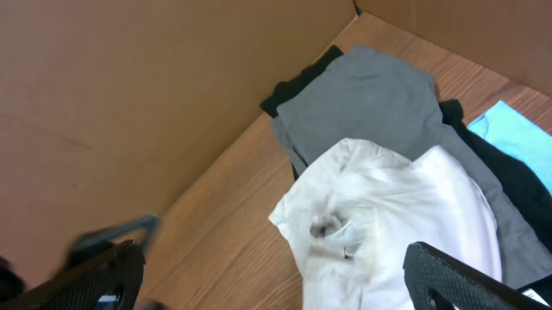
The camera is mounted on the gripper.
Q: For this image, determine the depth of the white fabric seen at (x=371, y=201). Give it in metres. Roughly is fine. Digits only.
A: 0.46
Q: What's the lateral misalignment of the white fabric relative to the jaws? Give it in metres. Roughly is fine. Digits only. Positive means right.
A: 0.16
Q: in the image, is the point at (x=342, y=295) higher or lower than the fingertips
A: lower
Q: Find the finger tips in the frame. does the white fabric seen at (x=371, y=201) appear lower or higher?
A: higher
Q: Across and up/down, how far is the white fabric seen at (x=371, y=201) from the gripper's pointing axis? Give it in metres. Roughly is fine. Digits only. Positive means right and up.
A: [0.16, -0.19]
